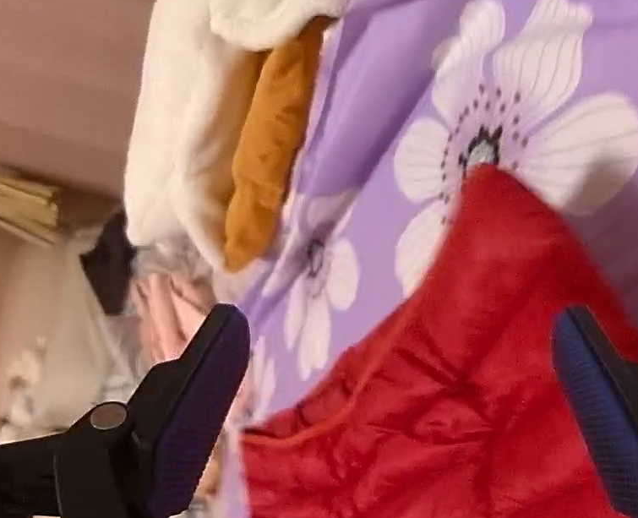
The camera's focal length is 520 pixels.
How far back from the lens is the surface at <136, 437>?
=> 79 mm
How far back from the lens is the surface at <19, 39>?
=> 1229 mm
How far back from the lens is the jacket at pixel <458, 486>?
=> 192 mm
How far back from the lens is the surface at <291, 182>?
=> 532 mm
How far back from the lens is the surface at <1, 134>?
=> 1515 mm
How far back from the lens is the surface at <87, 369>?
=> 1459 mm
